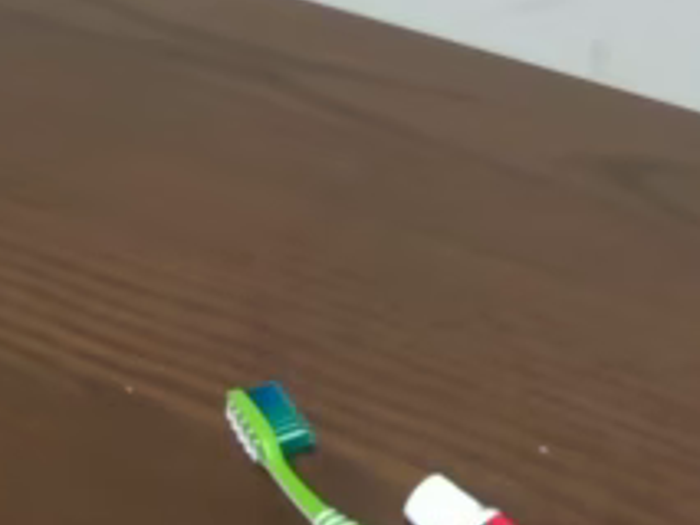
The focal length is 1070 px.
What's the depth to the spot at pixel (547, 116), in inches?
22.3 in.

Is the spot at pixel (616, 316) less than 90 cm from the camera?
Yes.

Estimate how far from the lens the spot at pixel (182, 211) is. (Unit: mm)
446 mm.

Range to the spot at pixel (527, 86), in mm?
588 mm.

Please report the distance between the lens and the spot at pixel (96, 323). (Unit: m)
0.382 m.

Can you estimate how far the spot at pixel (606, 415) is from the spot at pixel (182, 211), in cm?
18.9 cm.

